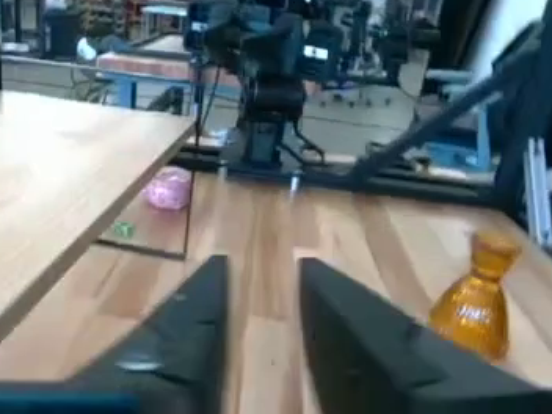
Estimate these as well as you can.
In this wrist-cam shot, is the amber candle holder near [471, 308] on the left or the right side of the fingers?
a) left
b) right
b)

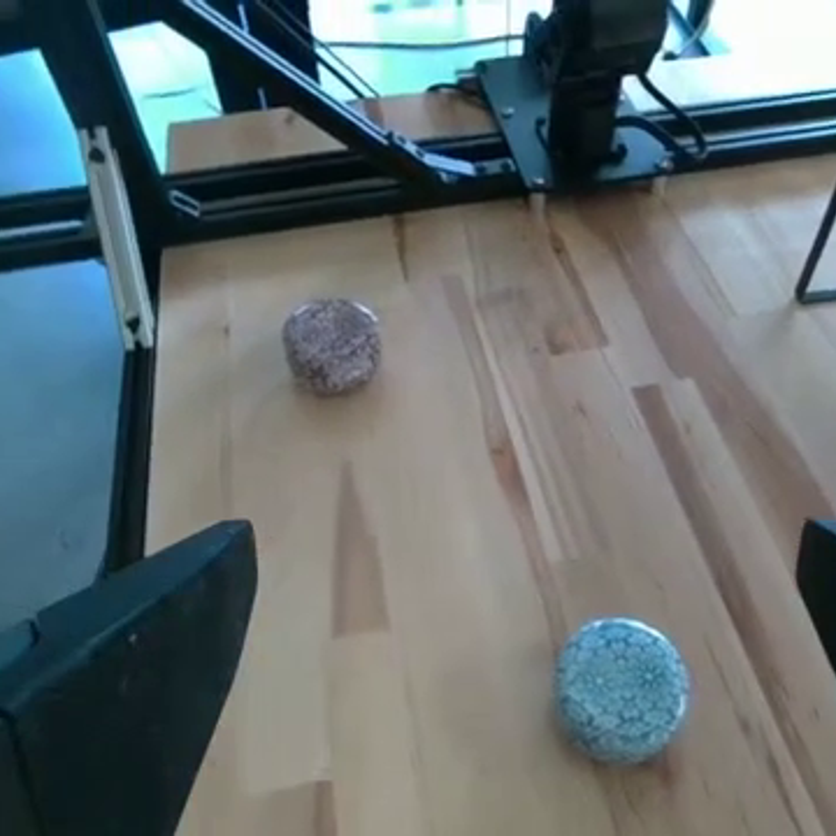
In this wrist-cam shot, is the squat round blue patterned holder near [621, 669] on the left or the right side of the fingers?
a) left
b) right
b)

